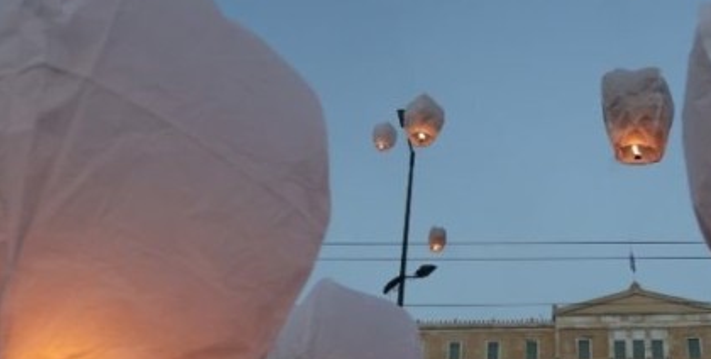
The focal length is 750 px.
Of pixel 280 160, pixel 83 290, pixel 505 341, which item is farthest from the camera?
pixel 505 341

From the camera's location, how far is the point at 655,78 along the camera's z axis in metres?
3.96

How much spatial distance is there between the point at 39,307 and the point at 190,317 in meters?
0.26

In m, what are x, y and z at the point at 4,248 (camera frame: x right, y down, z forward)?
(-0.62, 0.13, 1.50)

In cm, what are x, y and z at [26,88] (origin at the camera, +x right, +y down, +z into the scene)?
(-61, -17, 159)

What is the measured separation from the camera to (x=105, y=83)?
5.32ft

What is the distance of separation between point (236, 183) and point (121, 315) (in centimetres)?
35

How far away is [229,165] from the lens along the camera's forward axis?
1.69 m

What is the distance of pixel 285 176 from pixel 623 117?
2.75 meters

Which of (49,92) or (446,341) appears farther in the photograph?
(446,341)

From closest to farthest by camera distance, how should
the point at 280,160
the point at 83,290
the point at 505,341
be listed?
the point at 83,290
the point at 280,160
the point at 505,341

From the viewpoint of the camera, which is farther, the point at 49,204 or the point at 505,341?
the point at 505,341

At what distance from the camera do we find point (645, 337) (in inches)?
2183

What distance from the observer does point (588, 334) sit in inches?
2229

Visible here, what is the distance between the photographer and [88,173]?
1.55 meters

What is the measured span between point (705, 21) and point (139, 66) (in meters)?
1.46

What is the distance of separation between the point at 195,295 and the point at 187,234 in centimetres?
12

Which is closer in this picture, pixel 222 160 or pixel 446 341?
pixel 222 160

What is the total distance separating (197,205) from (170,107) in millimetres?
219

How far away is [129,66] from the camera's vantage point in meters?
1.67

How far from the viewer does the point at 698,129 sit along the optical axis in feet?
6.47

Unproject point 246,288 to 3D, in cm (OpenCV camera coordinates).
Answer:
(-22, 23, 165)

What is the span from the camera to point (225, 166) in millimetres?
1679
